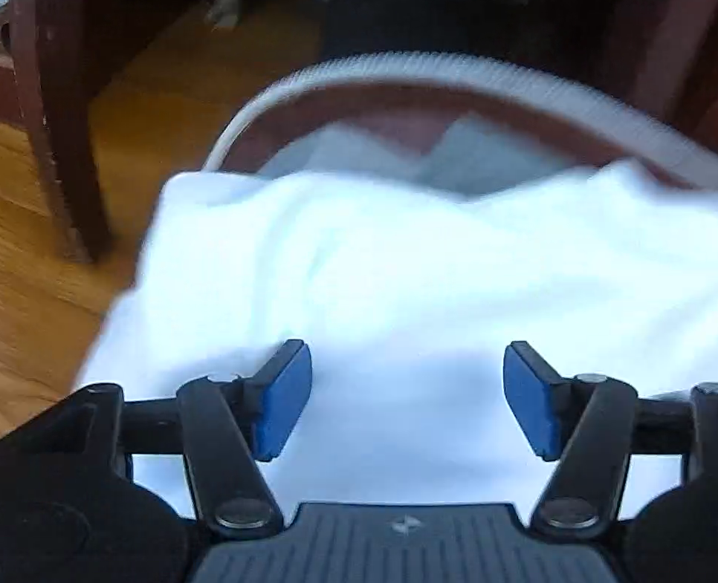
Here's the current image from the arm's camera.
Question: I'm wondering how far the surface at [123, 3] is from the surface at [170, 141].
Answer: roughly 0.181 meters

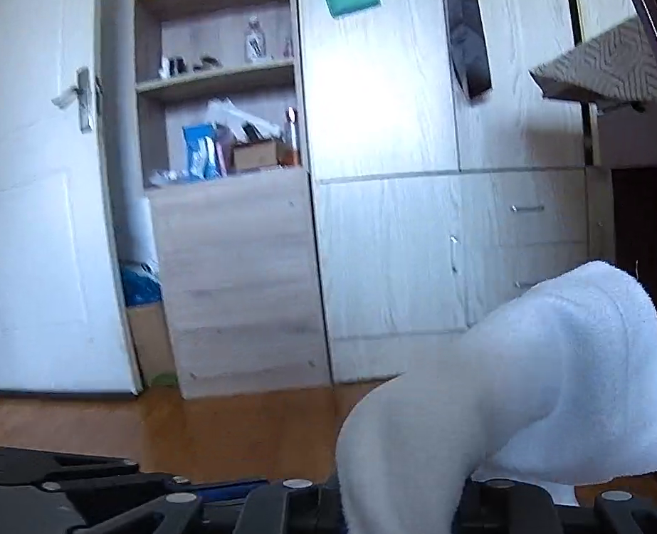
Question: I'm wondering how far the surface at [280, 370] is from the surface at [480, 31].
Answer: roughly 1.050 meters

